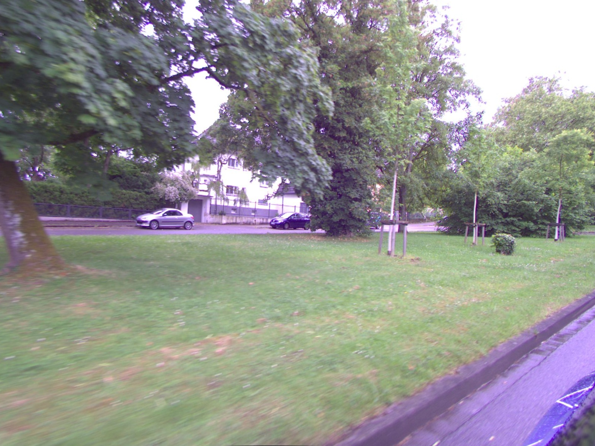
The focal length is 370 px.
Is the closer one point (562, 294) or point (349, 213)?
point (562, 294)

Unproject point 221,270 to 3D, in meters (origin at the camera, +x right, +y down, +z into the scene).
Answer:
(-1.66, 0.99, 7.91)

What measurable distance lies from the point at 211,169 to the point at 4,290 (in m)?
35.6

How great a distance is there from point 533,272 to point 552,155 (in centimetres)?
1547

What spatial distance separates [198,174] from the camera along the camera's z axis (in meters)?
35.1

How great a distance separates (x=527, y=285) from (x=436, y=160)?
2244cm

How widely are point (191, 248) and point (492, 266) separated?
8525 millimetres

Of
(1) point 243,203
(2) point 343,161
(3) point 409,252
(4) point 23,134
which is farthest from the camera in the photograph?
(1) point 243,203

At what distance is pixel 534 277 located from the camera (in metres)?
8.75

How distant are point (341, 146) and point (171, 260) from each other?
1159 centimetres

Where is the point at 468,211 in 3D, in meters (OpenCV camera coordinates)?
(13.31, -0.88, 29.85)

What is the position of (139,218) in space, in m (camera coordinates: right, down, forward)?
(-10.02, -0.26, 22.77)

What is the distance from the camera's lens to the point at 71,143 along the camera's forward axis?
7023 millimetres

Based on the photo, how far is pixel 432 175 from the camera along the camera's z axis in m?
27.3

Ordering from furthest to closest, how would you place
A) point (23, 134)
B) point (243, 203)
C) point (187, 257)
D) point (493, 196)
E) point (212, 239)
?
point (243, 203) > point (493, 196) > point (212, 239) > point (187, 257) > point (23, 134)

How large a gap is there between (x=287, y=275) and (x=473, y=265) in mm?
5619

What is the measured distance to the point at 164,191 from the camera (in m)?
27.5

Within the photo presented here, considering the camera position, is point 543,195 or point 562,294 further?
point 543,195

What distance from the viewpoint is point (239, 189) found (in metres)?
35.1

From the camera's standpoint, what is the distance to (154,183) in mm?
28043

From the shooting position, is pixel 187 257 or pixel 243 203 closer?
pixel 187 257

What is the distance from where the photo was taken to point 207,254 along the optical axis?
990 centimetres

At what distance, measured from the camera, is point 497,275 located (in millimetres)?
8633
